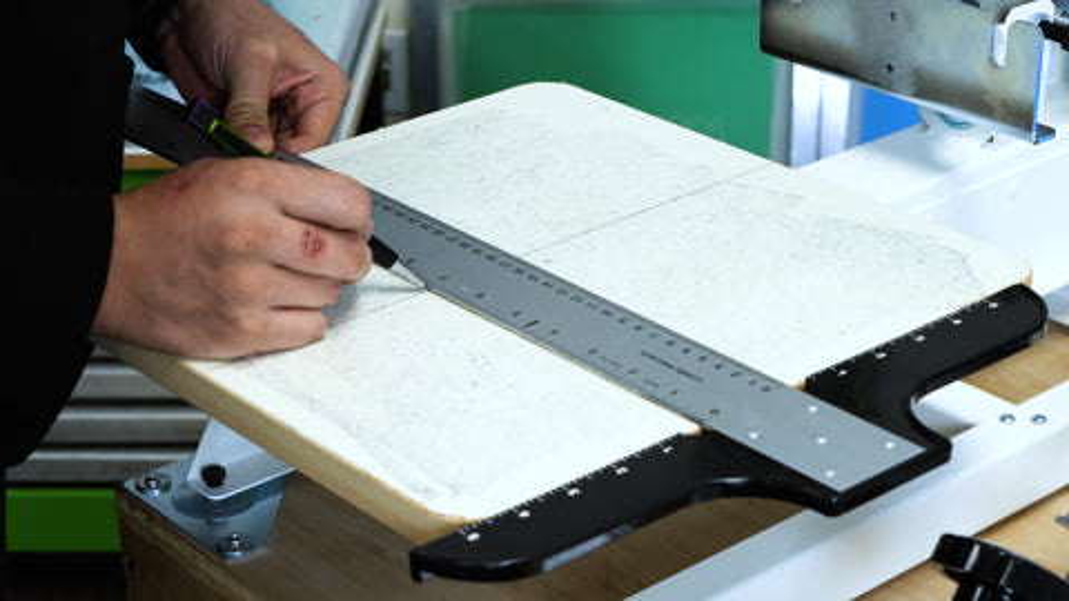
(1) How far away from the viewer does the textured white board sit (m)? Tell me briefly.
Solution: Roughly 1.35 metres.
